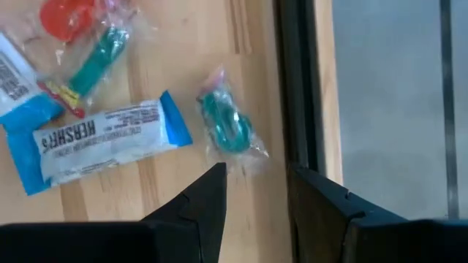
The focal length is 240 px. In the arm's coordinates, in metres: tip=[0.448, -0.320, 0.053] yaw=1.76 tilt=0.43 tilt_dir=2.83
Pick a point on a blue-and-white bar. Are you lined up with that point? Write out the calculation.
Blue-and-white bar: at (102, 139)
Spot straight below the gripper: (238, 160)
Gap right in the picture ≈ -0.077 m
Gap up in the picture ≈ 0.015 m
Picture right, in the arm's axes = (cos(yaw), sin(yaw)) = (cos(1.76), sin(1.76)) = (-0.188, 0.982)
Picture up, in the arm's axes = (-sin(yaw), cos(yaw)) = (-0.982, -0.188)
Move = gap right × picture right + gap up × picture up = -0.077 × (-0.188, 0.982) + 0.015 × (-0.982, -0.188) = (0.000, -0.078) m
Target = tip + move = (0.448, -0.320) + (0.000, -0.078) = (0.448, -0.398) m
Length of the move = √(0.000² + (-0.078)²) = 0.078 m
Lined up (within 0.02 m)? 0.078 ≥ 0.02, so no
